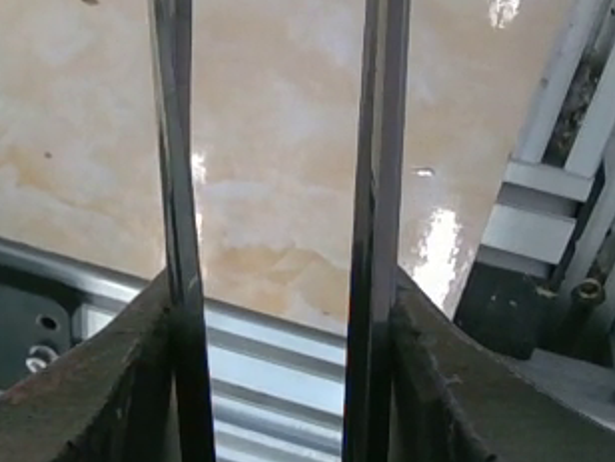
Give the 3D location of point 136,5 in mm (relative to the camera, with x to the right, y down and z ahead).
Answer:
(-54, -72, 268)

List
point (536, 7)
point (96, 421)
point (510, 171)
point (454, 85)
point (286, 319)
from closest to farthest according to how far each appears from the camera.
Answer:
1. point (96, 421)
2. point (536, 7)
3. point (454, 85)
4. point (510, 171)
5. point (286, 319)

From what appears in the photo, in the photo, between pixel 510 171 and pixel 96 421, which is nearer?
pixel 96 421

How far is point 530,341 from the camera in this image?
0.343 meters

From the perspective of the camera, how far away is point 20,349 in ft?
1.256

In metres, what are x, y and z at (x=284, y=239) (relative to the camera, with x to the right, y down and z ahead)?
(-0.008, 0.002, 0.316)

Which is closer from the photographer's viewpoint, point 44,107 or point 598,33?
point 598,33

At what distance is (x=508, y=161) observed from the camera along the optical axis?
273 mm

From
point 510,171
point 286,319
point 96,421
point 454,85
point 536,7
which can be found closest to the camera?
point 96,421

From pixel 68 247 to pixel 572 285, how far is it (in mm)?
198

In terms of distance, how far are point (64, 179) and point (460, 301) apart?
0.513 ft

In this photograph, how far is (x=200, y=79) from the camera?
28.1cm

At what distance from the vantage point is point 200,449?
0.122 metres

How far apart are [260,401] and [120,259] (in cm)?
8.7

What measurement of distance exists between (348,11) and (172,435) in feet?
0.572

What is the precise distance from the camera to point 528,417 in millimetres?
84

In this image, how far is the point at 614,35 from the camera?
0.849 feet

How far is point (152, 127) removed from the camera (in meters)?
0.297

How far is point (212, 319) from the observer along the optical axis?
348 mm

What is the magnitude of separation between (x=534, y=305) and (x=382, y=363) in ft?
0.755

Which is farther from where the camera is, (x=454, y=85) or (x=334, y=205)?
(x=334, y=205)

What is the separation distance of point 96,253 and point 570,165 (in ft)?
0.598

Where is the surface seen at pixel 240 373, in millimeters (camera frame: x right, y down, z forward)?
(-28, 58, 366)
